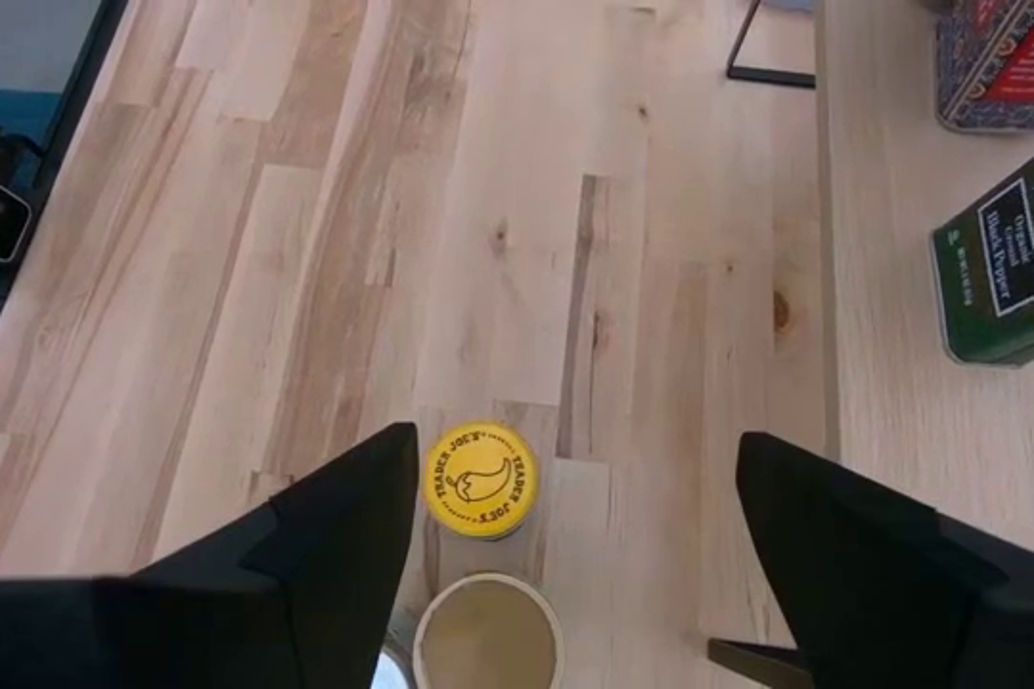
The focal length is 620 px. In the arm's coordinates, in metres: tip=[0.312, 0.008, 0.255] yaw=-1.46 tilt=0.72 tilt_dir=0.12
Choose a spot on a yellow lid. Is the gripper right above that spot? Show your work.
Yellow lid: at (479, 475)
Where the gripper would land: (546, 542)
Error right in the picture ≈ -0.030 m
Error up in the picture ≈ 0.020 m
Picture right, in the arm's axes = (cos(yaw), sin(yaw)) = (cos(-1.46), sin(-1.46)) = (0.111, -0.994)
Picture up, in the arm's axes = (-sin(yaw), cos(yaw)) = (0.994, 0.111)
Move = error right × picture right + error up × picture up = -0.030 × (0.111, -0.994) + 0.020 × (0.994, 0.111) = (0.017, 0.032) m
Goal = tip + move = (0.312, 0.008) + (0.017, 0.032) = (0.329, 0.040) m
Length of the move = √(0.017² + 0.032²) = 0.036 m
Lined up (within 0.02 m)? 0.036 ≥ 0.02, so no
